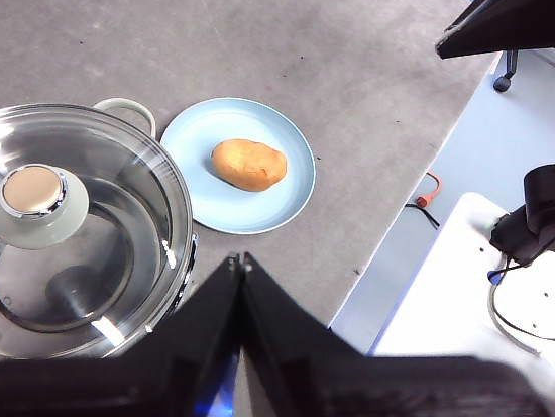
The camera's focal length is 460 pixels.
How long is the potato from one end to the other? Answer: About 8.7 cm.
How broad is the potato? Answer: About 6.1 cm.
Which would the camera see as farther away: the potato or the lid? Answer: The potato.
